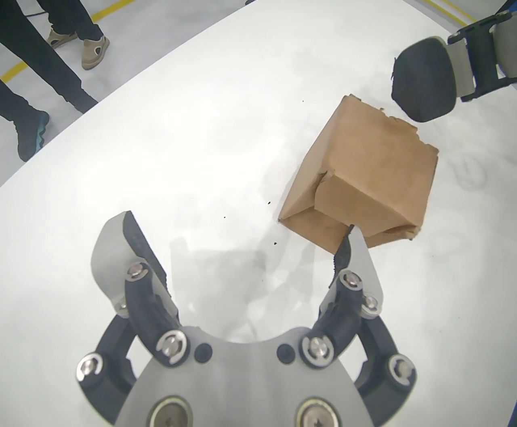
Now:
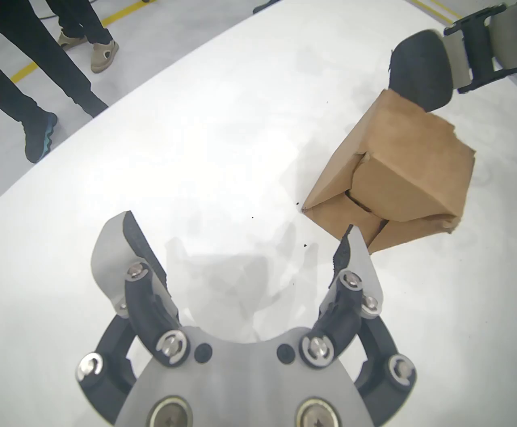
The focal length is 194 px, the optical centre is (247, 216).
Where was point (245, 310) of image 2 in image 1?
[231, 308]
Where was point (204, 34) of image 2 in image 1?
[196, 28]
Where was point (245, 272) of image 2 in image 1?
[231, 273]
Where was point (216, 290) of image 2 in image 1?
[203, 290]
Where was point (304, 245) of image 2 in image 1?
[288, 245]
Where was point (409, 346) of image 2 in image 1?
hidden
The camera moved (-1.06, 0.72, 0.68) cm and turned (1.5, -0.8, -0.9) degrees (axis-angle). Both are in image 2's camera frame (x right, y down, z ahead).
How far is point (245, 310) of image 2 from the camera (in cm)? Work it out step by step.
Same point in image 1: (231, 308)
Lens distortion: small
With the camera's turn undone = (231, 308) rotated by (-1.5, 0.8, 0.9) degrees = (232, 314)
Parallax in x = 232 − 245 = -13 px
Pixels from centre = 232 − 247 = -15 px
Depth = (focal length × move right − pixels from centre × move ahead) ÷ parallax = (194 × (-1.06) − (-15) × 0.68) ÷ (-13) = (-205.64 − (-10.2)) ÷ (-13) = -195.44 ÷ (-13) = 15.0 cm
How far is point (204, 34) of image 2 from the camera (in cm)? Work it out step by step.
Same point in image 1: (196, 28)
Lens distortion: too large to triangulate
Depth by eye ≈ 116.3 cm
